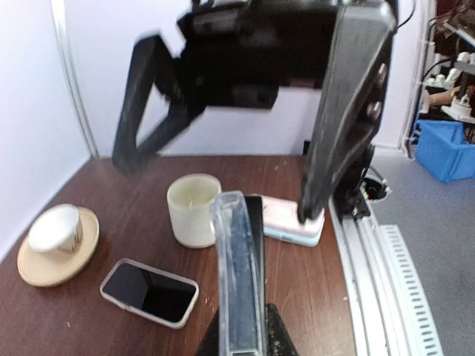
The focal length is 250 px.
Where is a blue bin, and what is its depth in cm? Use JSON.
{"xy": [444, 152], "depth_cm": 48.0}
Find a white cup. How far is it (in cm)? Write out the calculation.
Location: (191, 193)
Endpoints: (187, 246), (196, 174)
Size in pixels = √((196 − 187)² + (246 − 174)²) = 73 px
True size ≈ 12.5 cm
Distance from the camera = focal length × true size / size in pixels = 250 × 12.5 / 73 = 42.8 cm
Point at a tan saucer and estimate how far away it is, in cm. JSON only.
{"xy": [40, 270], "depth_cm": 34.4}
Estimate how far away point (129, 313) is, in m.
0.31
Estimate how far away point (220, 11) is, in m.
0.11
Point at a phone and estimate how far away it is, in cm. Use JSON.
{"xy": [152, 293], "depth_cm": 32.6}
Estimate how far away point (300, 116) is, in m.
0.64
